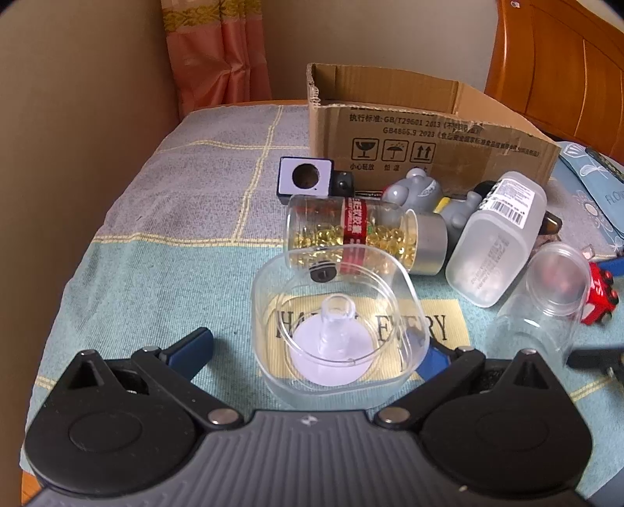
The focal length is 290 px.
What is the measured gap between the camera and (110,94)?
39.3 cm

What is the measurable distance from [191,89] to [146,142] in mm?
181

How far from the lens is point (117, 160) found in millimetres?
467

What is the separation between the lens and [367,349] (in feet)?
0.487

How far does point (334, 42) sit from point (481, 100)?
63.6 cm

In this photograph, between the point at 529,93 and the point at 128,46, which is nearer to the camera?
the point at 128,46

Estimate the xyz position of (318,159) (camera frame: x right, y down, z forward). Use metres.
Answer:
(0.006, -0.066, 0.181)

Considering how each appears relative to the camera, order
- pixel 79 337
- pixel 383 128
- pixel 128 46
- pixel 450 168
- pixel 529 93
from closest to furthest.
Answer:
pixel 79 337 → pixel 383 128 → pixel 450 168 → pixel 128 46 → pixel 529 93

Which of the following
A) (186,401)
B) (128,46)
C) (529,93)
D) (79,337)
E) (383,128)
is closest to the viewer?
(186,401)

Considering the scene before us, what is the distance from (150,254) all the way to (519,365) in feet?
0.728

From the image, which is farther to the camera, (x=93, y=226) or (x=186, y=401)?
(x=93, y=226)

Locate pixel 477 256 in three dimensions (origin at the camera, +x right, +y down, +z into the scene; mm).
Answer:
(98, -3, 150)

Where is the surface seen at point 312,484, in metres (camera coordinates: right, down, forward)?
(0.001, 0.040, 0.041)

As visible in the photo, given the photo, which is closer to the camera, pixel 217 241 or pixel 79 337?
pixel 79 337

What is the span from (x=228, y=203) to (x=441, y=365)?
19.6 centimetres

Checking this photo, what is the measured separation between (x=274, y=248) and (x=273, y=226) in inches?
0.91

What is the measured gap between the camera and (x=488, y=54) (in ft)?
2.140

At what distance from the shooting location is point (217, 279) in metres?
0.178

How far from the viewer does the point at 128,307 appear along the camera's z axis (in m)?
0.159

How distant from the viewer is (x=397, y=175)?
0.740ft

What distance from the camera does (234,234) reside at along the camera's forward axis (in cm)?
20.7

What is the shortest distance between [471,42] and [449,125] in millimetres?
878

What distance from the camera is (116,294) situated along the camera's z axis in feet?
0.544
